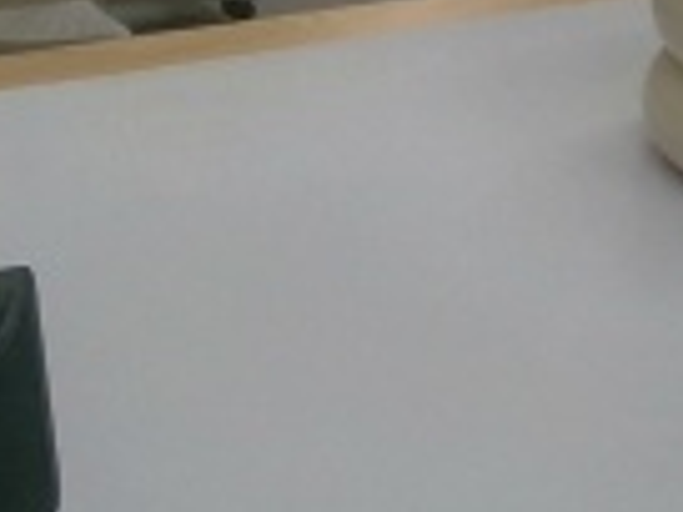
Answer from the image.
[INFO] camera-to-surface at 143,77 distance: 41.0 centimetres.
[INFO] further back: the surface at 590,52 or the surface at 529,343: The surface at 590,52.
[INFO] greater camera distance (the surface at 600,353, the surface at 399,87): The surface at 399,87.
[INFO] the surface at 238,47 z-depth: 44.9 centimetres.
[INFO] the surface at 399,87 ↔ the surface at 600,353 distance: 17.2 centimetres.
